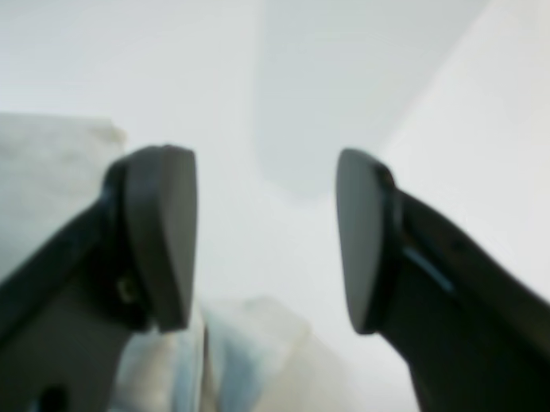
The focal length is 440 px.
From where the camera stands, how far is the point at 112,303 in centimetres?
8.7

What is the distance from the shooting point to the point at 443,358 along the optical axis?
7.6 centimetres

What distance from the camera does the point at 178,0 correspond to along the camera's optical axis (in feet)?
0.873

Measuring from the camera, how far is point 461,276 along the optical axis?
71 millimetres

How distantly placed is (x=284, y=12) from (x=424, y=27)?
0.095 metres

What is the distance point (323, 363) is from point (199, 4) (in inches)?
8.66

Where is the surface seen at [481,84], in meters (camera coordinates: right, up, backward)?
(0.132, 0.078, -0.284)

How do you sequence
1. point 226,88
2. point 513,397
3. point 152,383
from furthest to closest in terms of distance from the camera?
point 226,88
point 152,383
point 513,397

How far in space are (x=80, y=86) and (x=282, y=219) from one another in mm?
133

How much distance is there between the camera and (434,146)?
26.3 centimetres

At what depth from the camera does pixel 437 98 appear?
0.275m

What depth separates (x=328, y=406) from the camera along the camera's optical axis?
208 millimetres

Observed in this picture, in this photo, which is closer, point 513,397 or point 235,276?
point 513,397

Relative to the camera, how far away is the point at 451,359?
0.074 metres

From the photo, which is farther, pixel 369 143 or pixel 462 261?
pixel 369 143

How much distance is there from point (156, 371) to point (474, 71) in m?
0.261

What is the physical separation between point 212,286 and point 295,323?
0.045m

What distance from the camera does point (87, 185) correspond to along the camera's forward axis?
0.221 m

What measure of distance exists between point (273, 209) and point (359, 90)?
0.312 ft

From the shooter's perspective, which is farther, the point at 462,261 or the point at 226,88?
the point at 226,88

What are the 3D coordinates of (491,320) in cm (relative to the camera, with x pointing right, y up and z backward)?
(3.1, -1.7, -6.3)

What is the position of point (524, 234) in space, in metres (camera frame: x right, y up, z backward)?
(0.144, -0.017, -0.255)

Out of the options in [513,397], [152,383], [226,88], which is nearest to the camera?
[513,397]
